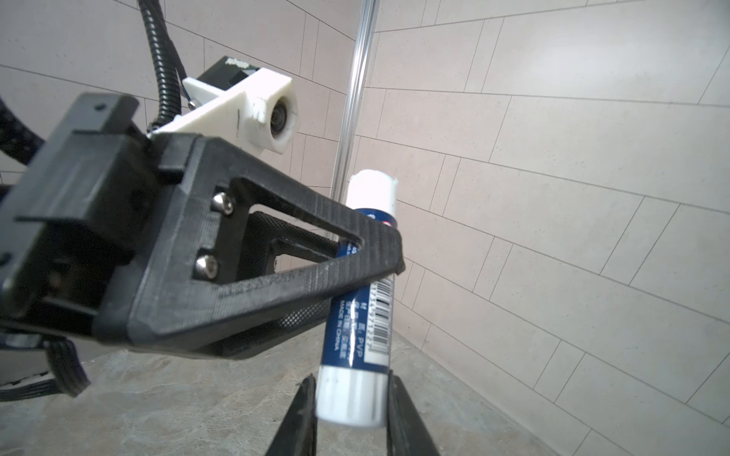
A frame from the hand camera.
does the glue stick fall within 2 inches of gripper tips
Yes.
